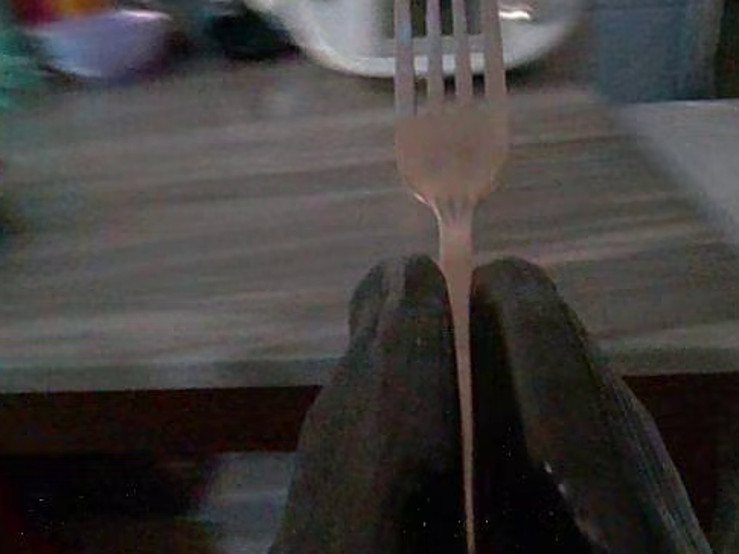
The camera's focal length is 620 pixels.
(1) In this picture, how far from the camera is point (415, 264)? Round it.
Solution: 4 inches.
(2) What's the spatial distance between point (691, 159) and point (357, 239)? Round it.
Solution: 10 inches
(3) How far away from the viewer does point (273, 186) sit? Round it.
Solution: About 17 inches.
